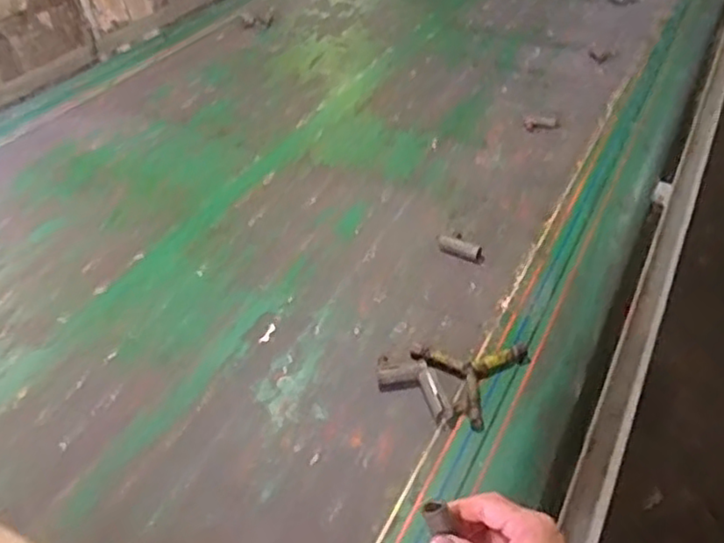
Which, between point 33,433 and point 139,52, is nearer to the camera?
point 33,433

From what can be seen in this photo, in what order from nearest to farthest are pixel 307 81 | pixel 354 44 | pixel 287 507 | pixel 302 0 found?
pixel 287 507, pixel 307 81, pixel 354 44, pixel 302 0

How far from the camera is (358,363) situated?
82.6 cm

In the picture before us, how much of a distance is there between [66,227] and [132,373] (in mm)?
361

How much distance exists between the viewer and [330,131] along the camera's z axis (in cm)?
127.4

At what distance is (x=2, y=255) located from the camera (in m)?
1.014

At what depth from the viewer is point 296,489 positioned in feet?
2.283

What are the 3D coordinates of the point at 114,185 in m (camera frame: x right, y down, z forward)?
(-0.425, -0.148, 1.146)

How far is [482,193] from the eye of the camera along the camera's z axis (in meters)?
1.104

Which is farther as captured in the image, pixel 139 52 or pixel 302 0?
pixel 302 0

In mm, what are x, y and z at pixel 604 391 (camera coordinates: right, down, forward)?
(290, 143, 800)

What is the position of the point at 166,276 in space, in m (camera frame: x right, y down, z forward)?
(-0.283, 0.007, 0.970)

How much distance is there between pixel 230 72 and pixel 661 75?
94.3 cm

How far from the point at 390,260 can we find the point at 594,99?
0.675m

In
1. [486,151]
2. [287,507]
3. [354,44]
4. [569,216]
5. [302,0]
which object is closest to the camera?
[287,507]

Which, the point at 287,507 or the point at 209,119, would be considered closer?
the point at 287,507

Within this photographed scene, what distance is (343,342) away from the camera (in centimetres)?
85.8

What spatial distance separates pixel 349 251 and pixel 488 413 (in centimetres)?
34.2

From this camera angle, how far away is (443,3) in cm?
184.5

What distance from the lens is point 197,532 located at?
0.663 metres

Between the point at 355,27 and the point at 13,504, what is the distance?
1389mm

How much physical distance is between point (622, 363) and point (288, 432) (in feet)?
1.389

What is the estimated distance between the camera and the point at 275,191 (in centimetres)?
112.2
